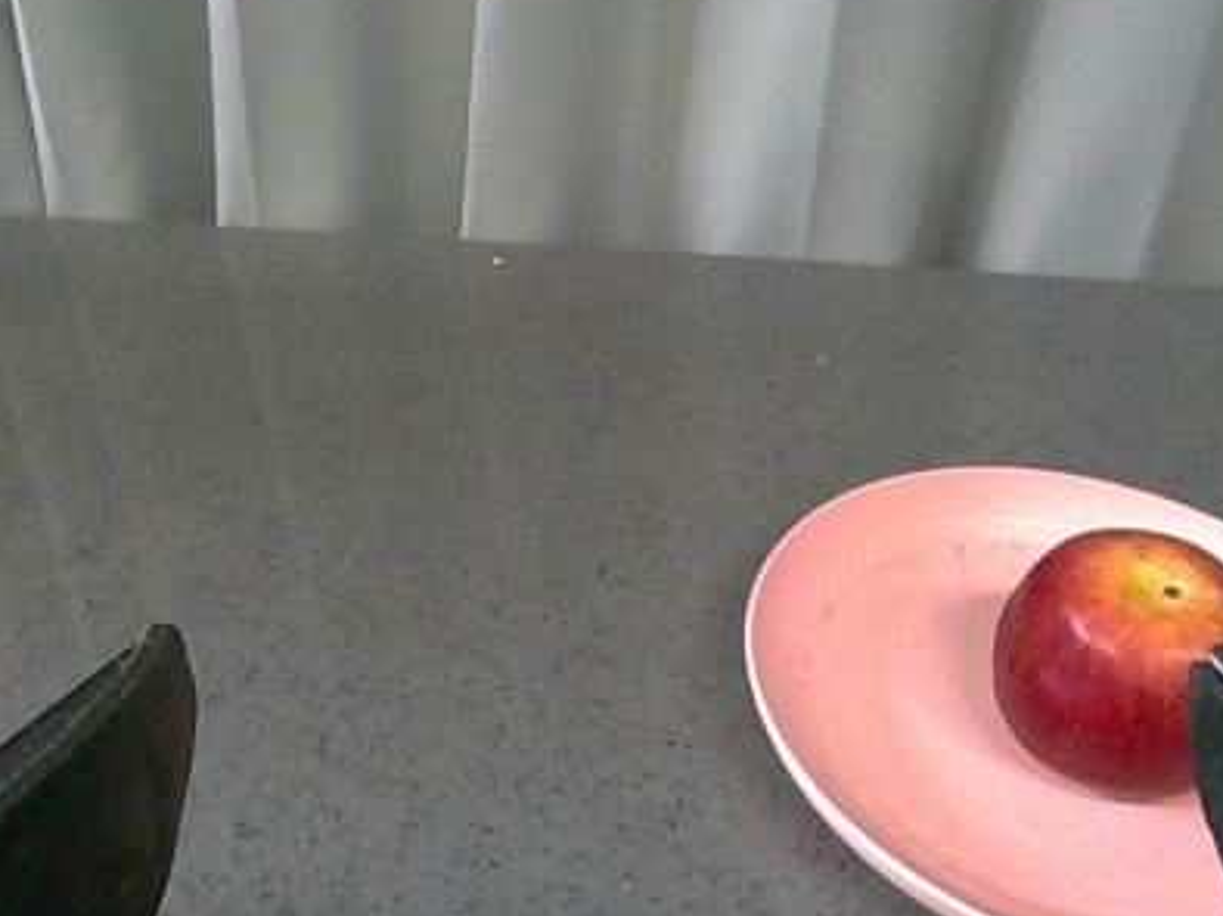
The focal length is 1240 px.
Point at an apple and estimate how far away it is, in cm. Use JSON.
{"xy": [1103, 631], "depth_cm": 36.2}
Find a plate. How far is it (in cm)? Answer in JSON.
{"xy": [873, 603], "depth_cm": 45.9}
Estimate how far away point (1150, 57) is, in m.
0.636
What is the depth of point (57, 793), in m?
0.079
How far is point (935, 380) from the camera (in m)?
0.613
